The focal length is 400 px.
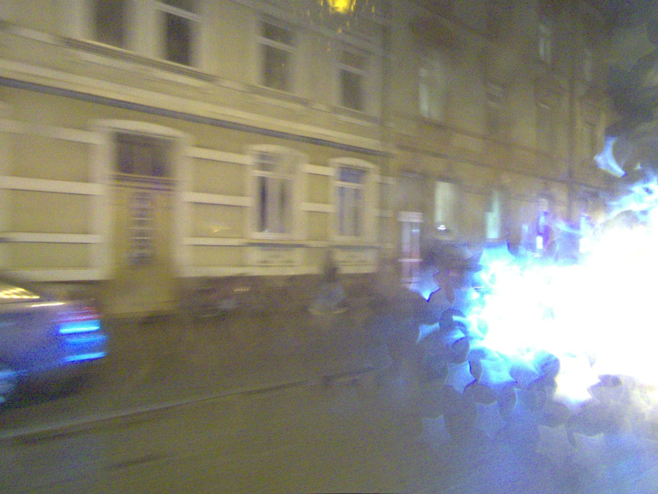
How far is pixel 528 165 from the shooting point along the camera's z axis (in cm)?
1609

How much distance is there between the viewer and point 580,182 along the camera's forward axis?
710 inches

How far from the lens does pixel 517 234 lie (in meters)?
15.7

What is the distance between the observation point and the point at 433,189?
44.0 ft

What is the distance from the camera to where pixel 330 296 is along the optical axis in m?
9.63

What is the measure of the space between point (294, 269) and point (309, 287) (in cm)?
59

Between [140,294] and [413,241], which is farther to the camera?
[413,241]

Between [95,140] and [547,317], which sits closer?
[547,317]

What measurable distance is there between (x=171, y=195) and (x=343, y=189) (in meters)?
4.69

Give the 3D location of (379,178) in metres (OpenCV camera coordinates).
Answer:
(1.53, -1.95, 12.03)

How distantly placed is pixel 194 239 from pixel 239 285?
1.41 meters

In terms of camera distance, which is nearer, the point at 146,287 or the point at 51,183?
the point at 51,183

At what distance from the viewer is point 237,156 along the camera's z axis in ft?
32.1

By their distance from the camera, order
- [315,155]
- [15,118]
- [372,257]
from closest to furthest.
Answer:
[15,118] → [315,155] → [372,257]

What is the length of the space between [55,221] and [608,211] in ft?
248

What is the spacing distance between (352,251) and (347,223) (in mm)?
805

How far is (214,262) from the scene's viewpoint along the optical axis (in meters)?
9.53

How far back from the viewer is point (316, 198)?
10935 millimetres

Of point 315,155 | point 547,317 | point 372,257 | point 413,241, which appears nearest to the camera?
point 547,317

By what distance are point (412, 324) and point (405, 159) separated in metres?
6.04

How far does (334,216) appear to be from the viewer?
11.3 metres

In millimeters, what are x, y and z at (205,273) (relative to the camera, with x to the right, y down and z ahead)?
(-2771, 576, 9382)

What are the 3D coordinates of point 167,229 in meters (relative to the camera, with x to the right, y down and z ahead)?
(-3.57, -0.36, 9.26)
